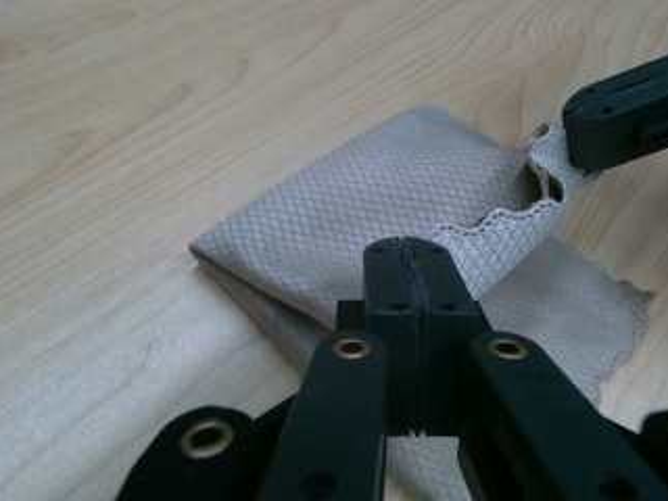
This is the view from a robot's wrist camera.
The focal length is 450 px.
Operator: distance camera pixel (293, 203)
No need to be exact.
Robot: Roughly 16 cm
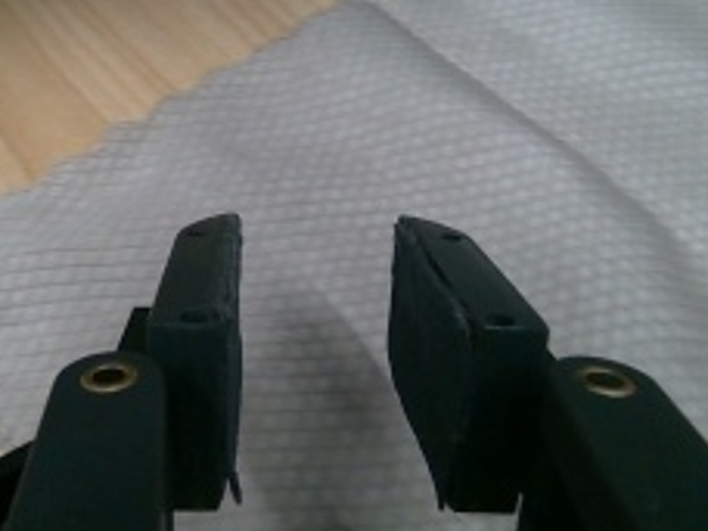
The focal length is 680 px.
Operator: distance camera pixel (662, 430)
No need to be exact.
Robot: Roughly 7 cm
